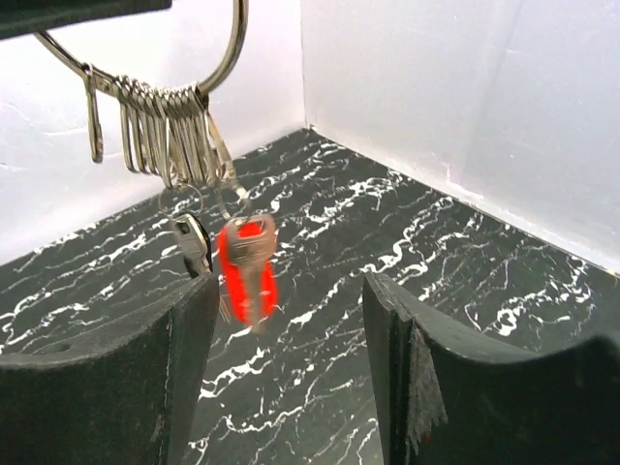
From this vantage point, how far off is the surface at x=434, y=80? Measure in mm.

620 millimeters

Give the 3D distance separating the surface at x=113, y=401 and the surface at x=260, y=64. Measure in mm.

767 millimeters

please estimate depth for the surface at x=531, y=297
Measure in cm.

49.3 centimeters

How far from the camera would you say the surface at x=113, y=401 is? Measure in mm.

73 millimeters

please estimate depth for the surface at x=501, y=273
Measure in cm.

52.6 centimeters

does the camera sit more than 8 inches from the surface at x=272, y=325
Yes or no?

yes

